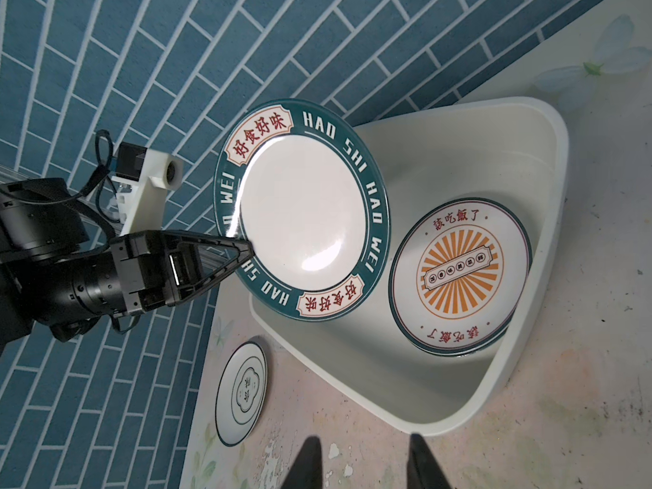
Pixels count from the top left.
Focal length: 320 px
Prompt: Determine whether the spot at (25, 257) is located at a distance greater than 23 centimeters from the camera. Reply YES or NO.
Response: YES

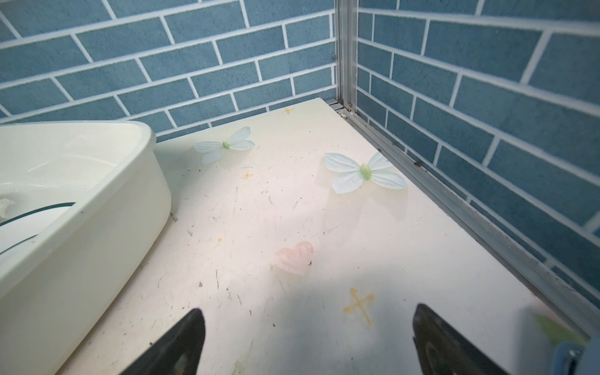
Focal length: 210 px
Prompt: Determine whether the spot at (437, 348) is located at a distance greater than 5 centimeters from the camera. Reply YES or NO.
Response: YES

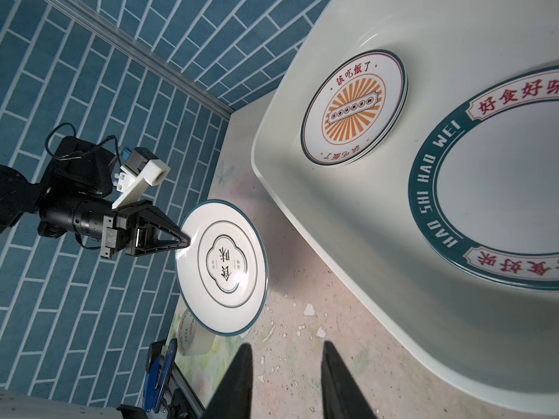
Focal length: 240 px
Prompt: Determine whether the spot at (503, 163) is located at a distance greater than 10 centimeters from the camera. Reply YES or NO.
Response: YES

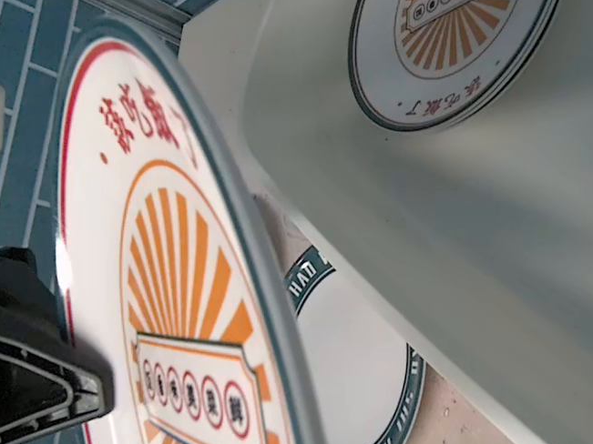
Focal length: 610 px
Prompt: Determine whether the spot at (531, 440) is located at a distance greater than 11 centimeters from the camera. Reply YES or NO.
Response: YES

